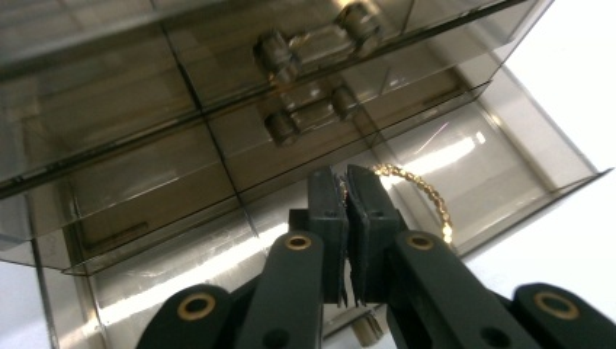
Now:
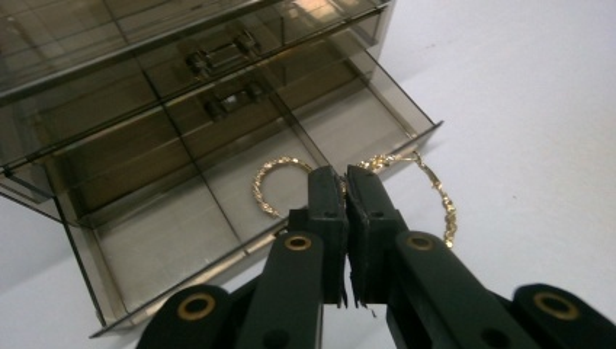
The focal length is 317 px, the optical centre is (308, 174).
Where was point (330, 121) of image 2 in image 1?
[423, 145]
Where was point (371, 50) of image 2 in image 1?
[500, 50]
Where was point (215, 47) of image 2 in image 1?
[305, 28]
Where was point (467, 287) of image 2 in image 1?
on the gripper
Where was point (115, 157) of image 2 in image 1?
[125, 189]
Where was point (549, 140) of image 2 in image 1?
out of view
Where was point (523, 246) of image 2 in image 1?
out of view
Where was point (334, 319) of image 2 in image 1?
out of view
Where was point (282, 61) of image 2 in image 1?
[391, 60]
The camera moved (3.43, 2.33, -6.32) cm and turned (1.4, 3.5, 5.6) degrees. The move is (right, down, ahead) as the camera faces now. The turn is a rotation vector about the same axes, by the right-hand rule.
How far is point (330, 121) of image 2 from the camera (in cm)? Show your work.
Match in image 1: (423, 145)
Lens distortion: small
With the camera's turn undone = (423, 145) rotated by (-1.4, -3.5, -5.6) degrees = (398, 143)
Shift in x = 398 - 330 = 68 px
Pixels from centre = 398 - 308 = 90 px
Depth = (focal length * move right - pixels from centre * move ahead) / shift = (317 * 3.43 - 90 * (-6.32)) / 68 = (1087.31 - (-568.8)) / 68 = 1656.11 / 68 = 24.4 cm
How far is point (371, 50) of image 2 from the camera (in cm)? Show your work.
Match in image 1: (500, 50)
Lens distortion: small
With the camera's turn undone = (500, 50) rotated by (-1.4, -3.5, -5.6) degrees = (461, 46)
Shift in x = 461 - 371 = 90 px
Pixels from centre = 461 - 308 = 153 px
Depth = (focal length * move right - pixels from centre * move ahead) / shift = (317 * 3.43 - 153 * (-6.32)) / 90 = (1087.31 - (-966.96)) / 90 = 2054.27 / 90 = 22.8 cm
